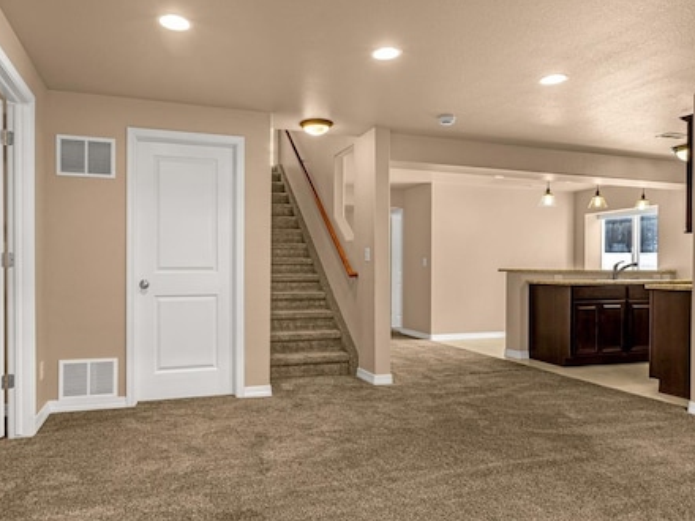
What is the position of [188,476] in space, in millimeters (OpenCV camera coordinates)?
(-788, 1068, 2711)

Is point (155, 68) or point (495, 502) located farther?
point (155, 68)

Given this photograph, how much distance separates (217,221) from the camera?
4.41 metres

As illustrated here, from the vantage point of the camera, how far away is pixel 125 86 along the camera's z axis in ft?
12.5

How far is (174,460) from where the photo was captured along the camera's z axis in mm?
2935

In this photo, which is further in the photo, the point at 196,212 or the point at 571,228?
the point at 571,228

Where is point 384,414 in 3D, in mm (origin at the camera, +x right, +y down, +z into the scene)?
(257, 1089, 3956)

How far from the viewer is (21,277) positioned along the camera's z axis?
3253 millimetres

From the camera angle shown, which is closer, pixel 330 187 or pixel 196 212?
pixel 196 212

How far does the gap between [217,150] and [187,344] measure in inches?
61.5

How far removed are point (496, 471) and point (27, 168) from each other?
3.21m

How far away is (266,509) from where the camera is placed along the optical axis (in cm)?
235

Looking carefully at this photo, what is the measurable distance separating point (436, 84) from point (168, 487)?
3.02 metres

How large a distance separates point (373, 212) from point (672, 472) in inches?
119

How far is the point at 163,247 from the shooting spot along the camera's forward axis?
13.9ft

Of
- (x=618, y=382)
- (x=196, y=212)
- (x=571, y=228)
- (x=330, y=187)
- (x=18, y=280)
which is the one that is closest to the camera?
(x=18, y=280)

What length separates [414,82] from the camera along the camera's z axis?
3.86 meters

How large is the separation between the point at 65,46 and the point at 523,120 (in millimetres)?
3605

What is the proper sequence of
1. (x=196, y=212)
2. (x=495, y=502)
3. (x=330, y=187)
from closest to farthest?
(x=495, y=502)
(x=196, y=212)
(x=330, y=187)

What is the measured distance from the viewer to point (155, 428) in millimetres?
3507

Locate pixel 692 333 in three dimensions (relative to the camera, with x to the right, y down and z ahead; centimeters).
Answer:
(250, 53, 421)

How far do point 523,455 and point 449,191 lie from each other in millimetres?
5844

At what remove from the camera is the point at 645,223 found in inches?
350
